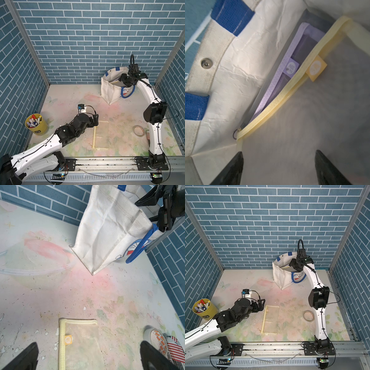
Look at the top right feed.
the purple pouch at 292,68 relative to gripper = right 20 mm, up 56 mm, forward 77 mm
